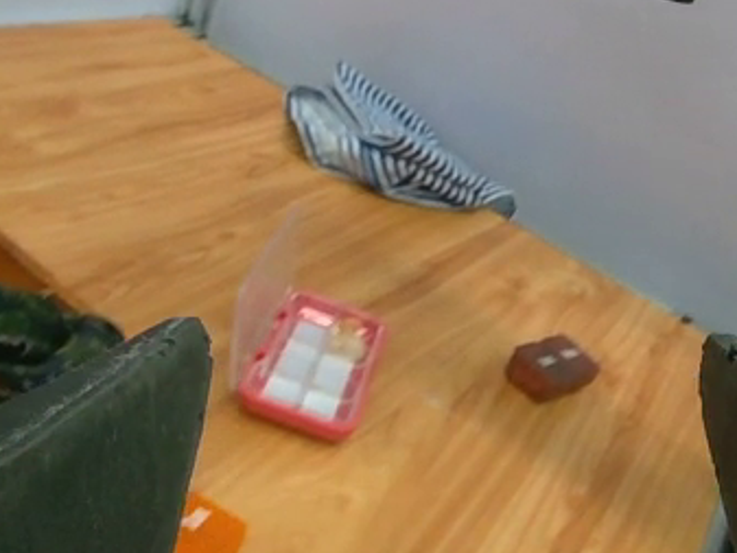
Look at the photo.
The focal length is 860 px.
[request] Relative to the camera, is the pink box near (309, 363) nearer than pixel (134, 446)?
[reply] No
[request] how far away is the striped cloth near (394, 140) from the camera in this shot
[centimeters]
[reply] Approximately 73.6 centimeters
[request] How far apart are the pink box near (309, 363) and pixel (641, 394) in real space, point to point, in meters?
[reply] Approximately 0.254 meters
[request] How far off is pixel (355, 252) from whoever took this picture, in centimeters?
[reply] Approximately 64.8 centimeters
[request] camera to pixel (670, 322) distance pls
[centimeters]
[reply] Approximately 71.8 centimeters
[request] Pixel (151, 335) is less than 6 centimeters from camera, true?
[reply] No
